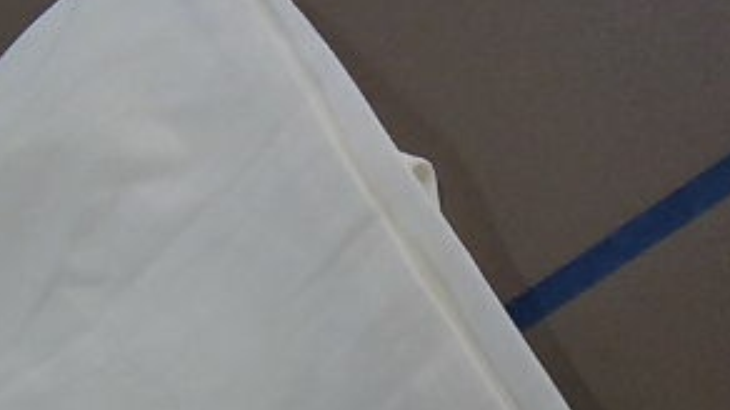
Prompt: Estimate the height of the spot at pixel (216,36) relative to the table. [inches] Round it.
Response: 0

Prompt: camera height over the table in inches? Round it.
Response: 11

